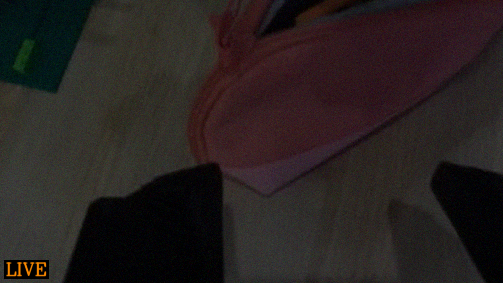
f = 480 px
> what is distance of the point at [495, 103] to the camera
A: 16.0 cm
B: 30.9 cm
B
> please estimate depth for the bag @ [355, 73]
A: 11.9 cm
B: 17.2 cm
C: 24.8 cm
C
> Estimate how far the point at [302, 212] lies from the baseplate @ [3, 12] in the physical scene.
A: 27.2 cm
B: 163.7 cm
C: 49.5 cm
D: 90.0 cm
A
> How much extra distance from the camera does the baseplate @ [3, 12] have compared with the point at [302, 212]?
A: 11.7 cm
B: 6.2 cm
B
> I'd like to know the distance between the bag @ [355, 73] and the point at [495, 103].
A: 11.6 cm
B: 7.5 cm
A
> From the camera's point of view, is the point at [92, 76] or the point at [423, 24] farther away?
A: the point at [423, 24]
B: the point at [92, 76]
B
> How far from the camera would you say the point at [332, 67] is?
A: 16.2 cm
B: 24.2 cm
B
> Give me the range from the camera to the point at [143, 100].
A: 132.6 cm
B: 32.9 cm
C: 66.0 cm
B
